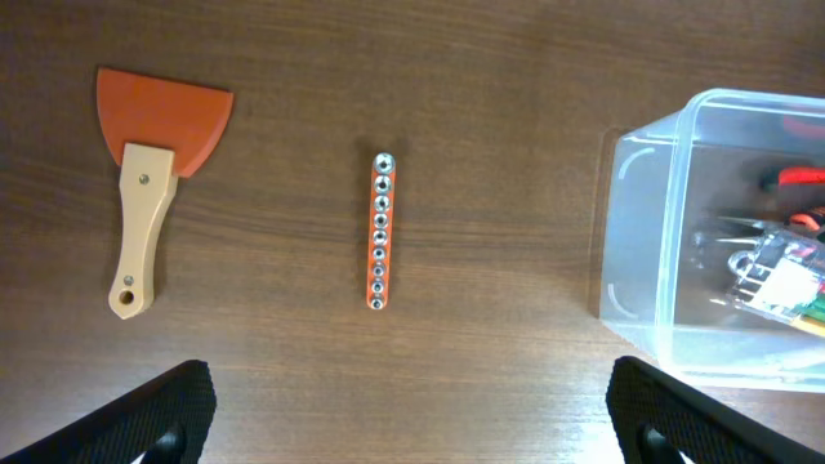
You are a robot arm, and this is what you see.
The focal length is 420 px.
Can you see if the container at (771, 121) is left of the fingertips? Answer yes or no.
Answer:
No
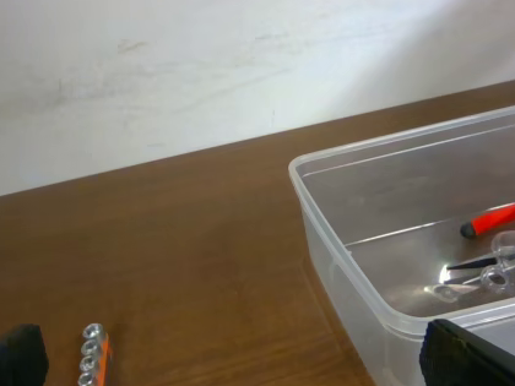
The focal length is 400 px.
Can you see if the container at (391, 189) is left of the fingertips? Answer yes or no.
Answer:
No
